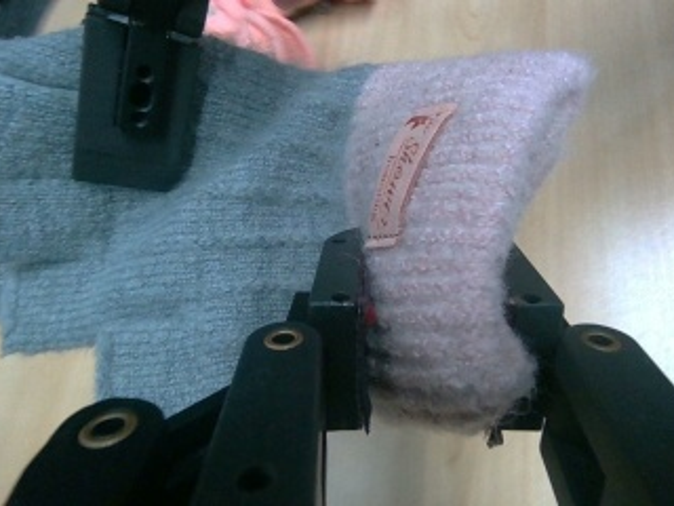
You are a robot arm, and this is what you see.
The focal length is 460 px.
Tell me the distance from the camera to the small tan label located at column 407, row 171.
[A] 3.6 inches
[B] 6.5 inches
A
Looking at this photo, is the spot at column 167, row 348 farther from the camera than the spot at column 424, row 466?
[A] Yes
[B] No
B
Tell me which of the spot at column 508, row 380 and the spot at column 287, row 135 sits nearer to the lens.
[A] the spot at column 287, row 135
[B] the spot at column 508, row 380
B
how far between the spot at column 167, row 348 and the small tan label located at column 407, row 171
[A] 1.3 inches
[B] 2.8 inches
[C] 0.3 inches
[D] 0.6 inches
B
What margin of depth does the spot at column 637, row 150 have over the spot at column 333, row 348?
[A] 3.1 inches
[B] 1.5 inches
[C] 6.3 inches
C
